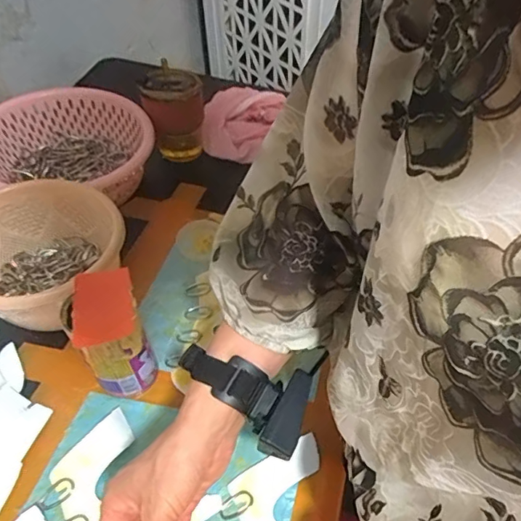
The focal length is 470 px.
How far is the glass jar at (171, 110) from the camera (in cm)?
70.5
